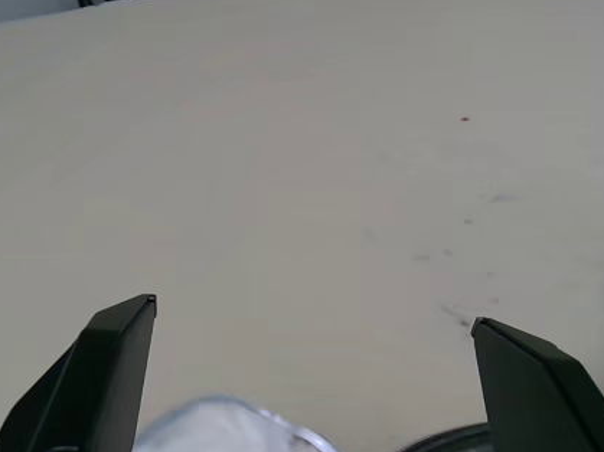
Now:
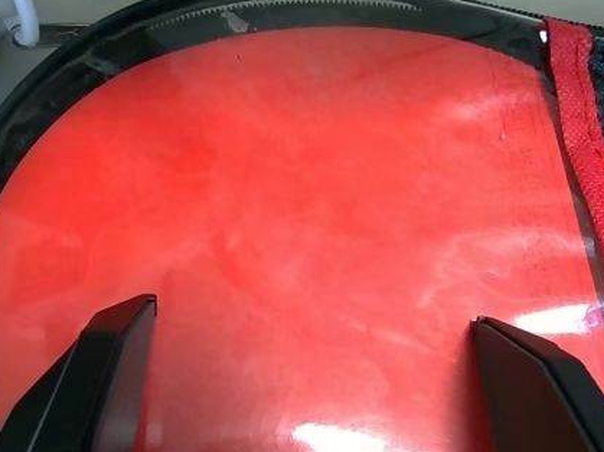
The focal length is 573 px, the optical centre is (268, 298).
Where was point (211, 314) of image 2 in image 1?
out of view
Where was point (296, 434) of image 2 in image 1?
out of view
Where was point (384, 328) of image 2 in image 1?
out of view
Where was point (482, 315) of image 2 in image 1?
out of view
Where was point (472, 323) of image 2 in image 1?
out of view
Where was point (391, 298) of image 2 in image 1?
out of view
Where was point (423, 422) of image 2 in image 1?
out of view
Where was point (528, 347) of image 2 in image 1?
on the gripper
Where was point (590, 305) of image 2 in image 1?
out of view
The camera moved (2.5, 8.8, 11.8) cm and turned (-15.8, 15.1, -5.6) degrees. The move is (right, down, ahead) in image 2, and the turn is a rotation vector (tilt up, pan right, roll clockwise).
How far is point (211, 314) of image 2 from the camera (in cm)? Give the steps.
Match in image 1: out of view, so can't triangulate
Depth ≈ 13.0 cm
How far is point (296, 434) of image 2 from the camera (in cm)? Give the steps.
Match in image 1: out of view, so can't triangulate
Depth ≈ 11.9 cm
